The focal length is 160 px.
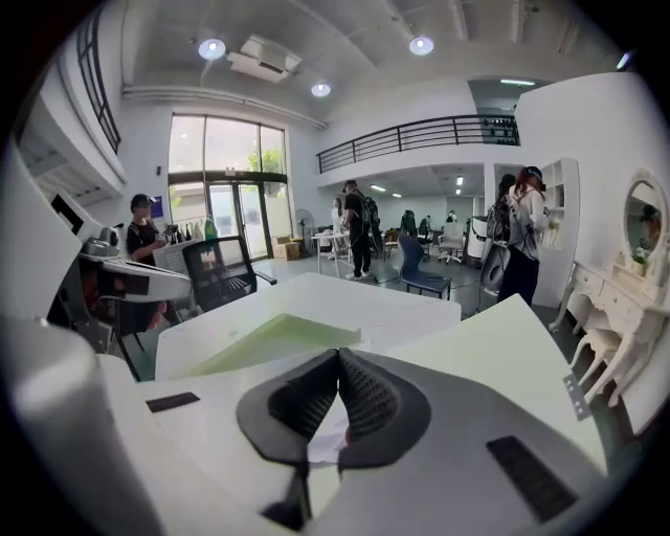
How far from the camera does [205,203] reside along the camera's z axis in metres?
3.469

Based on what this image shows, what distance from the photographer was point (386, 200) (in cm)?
684.6

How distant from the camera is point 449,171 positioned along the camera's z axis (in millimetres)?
3858

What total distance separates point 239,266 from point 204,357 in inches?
43.93

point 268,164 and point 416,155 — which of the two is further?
point 268,164

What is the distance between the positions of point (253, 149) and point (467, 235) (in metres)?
6.715

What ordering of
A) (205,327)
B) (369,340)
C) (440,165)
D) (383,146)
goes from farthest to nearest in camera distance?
(383,146) → (440,165) → (205,327) → (369,340)

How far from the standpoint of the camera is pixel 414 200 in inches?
250.56

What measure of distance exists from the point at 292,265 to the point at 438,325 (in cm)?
430.1

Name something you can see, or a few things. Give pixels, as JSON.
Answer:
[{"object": "paper", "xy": [330, 433]}]

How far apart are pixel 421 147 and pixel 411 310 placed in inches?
206.18

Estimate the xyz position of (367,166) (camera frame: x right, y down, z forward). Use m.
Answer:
(0.877, -3.476, 4.650)

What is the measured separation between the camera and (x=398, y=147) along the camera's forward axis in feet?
13.068

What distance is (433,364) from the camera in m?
0.249

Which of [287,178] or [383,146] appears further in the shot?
[287,178]

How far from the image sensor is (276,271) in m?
3.898

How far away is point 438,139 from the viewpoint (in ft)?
10.789

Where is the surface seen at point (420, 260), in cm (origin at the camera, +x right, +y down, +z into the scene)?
(89.4, -14.1, 169.7)
